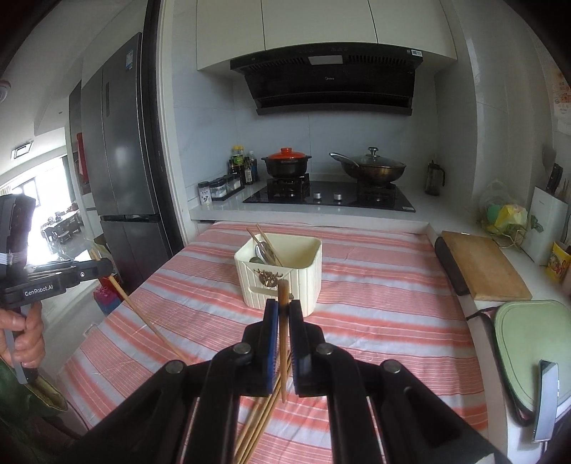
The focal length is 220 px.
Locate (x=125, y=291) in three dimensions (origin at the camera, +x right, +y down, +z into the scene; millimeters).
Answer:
(-1428, 404, 1604)

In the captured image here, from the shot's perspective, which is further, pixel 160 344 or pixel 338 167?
pixel 338 167

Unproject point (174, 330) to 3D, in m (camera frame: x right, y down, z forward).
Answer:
(-0.237, 0.184, 0.418)

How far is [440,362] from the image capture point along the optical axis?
0.926 ft

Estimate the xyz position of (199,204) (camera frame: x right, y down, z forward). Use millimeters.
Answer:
(-415, -213, 1032)

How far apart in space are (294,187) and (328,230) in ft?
1.18

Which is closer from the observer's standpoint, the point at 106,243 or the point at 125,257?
the point at 125,257

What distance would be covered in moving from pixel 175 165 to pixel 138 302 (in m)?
0.62

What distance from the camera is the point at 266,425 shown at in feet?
0.79

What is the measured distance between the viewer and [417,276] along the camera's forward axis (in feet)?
1.66

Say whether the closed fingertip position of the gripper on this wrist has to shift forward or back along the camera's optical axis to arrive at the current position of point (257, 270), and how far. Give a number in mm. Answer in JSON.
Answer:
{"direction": "forward", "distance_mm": 284}

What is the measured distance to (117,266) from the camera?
1.46 meters

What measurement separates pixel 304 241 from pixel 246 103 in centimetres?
117.7

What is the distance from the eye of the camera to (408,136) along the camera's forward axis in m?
1.00

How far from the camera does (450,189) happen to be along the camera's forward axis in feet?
2.71

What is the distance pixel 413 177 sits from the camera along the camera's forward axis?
1097 mm

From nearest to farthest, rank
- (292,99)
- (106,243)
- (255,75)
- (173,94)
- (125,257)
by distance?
(173,94)
(255,75)
(292,99)
(125,257)
(106,243)

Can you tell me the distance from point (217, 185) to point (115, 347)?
860 mm

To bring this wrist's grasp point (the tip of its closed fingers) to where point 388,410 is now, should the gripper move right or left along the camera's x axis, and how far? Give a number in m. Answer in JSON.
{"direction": "right", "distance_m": 0.030}

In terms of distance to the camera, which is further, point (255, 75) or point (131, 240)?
point (131, 240)

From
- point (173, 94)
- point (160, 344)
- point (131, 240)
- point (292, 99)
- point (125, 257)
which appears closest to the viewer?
point (160, 344)

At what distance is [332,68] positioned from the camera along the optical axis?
79.3 centimetres

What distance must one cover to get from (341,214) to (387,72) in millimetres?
786

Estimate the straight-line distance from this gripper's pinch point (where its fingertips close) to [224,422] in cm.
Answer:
9.0

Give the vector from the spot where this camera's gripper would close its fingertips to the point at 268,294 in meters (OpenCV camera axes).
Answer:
(-0.029, 0.060, 0.309)

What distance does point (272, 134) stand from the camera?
1.25m

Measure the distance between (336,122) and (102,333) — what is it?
1416 mm
